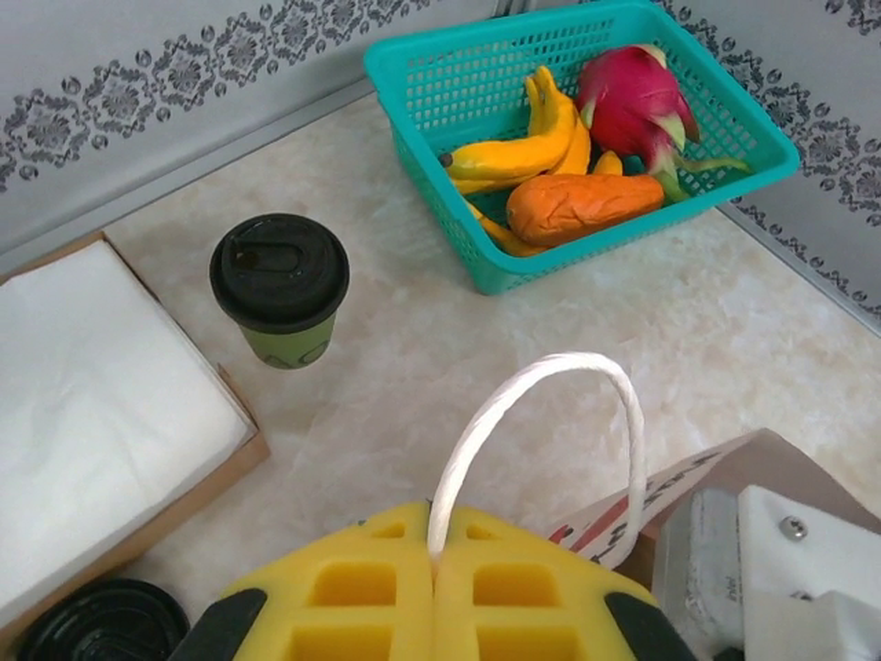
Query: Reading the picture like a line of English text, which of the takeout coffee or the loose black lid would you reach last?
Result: The takeout coffee
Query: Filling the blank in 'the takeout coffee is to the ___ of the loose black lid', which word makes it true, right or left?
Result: Right
